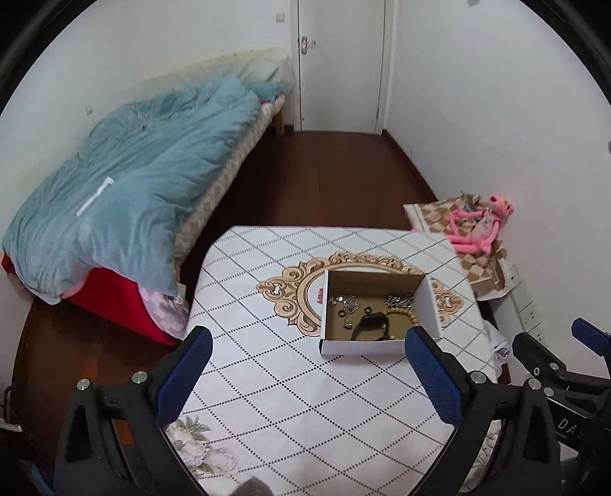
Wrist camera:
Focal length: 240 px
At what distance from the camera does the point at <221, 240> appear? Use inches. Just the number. 20.2
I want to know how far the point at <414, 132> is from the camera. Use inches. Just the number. 56.9
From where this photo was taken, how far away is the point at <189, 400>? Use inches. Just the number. 11.3
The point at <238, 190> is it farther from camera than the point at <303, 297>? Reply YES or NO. YES
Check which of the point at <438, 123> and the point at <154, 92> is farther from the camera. point at <154, 92>
